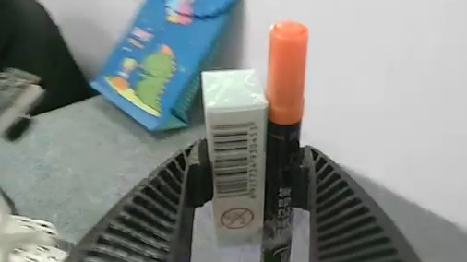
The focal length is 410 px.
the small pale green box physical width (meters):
0.016
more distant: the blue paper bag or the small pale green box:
blue paper bag
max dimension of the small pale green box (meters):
0.057
